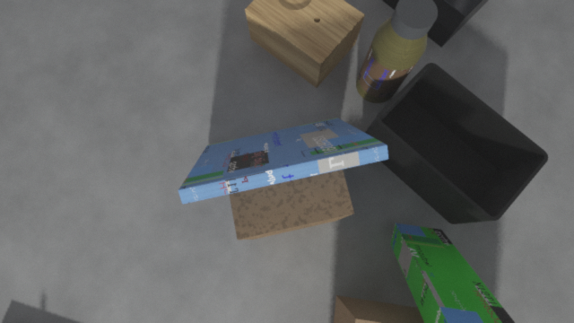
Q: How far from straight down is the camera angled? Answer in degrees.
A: 14
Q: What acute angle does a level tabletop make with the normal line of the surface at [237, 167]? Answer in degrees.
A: 30
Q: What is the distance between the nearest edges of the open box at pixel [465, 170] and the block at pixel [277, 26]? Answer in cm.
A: 7.1
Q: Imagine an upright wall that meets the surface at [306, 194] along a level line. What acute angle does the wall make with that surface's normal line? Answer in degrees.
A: 0
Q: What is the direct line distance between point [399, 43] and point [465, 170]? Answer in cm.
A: 15.3
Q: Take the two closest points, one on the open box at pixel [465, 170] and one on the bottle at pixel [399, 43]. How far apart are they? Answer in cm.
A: 0.6
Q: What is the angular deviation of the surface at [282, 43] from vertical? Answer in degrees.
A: 1
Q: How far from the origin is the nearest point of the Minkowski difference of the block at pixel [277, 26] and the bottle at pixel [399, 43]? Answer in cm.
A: 2.5
